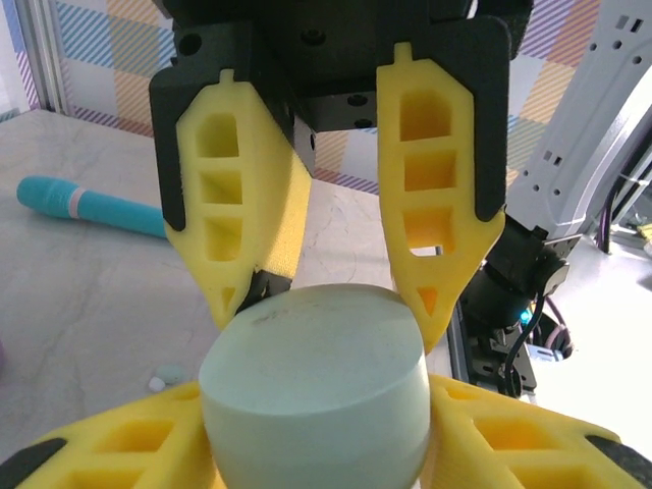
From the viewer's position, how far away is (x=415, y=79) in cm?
8.1

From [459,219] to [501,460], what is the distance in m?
0.045

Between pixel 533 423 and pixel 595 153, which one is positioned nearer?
pixel 533 423

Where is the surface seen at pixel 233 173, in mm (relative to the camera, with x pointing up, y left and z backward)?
(17, 20, -92)

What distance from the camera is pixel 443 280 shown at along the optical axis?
0.084 metres

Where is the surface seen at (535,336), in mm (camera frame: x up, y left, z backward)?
(-111, -262, -484)

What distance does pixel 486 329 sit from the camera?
44.9 cm

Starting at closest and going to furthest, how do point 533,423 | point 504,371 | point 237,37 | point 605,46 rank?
1. point 533,423
2. point 237,37
3. point 605,46
4. point 504,371

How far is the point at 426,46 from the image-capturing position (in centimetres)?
8.0

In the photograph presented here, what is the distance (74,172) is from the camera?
0.560 metres

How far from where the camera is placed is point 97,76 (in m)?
0.726

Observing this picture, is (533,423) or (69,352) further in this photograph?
(69,352)

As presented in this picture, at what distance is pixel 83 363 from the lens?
33.6 cm

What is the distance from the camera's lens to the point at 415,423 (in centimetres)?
6.1

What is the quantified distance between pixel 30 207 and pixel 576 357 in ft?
2.167

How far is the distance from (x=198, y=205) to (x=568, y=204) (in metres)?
0.357

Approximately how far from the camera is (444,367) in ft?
1.346

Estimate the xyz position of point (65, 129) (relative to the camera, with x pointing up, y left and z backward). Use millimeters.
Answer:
(191, 420, -653)

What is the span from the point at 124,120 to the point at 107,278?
0.471 m

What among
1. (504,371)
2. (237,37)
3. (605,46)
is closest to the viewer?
(237,37)

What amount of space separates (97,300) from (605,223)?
2.491 feet

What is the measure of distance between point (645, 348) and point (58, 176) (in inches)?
31.57

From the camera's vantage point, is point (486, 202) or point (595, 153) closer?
point (486, 202)
